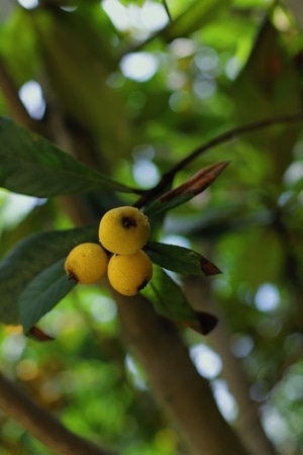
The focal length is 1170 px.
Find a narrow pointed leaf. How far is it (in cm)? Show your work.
Position in the image: (180, 259)
Edge pixels: (144, 248), (219, 272)
Apparent span = √((219 − 144)² + (272 − 248)²) = 79 px
Real span ≈ 5.1 cm
Distance from the camera = focal length × real span / apparent span = 1170 × 5.1 / 79 = 75.5 cm
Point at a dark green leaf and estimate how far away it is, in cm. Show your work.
Position in the image: (176, 303)
Edge pixels: (150, 281), (208, 332)
Apparent span = √((208 − 150)² + (332 − 281)²) = 77 px
Real span ≈ 5.5 cm
Distance from the camera = focal length × real span / apparent span = 1170 × 5.5 / 77 = 83.6 cm
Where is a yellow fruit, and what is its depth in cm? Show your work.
Position in the image: (123, 231)
Edge pixels: (99, 238), (148, 222)
Apparent span = √((148 − 99)² + (238 − 222)²) = 52 px
Real span ≈ 3.1 cm
Distance from the camera = focal length × real span / apparent span = 1170 × 3.1 / 52 = 69.8 cm
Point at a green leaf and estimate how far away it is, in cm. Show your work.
Position in the image: (186, 189)
Edge pixels: (146, 213), (228, 163)
Apparent span = √((228 − 146)² + (213 − 163)²) = 96 px
Real span ≈ 6.4 cm
Distance from the camera = focal length × real span / apparent span = 1170 × 6.4 / 96 = 78.0 cm
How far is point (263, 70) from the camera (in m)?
1.237
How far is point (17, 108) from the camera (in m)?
1.200
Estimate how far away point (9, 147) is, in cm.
85.8
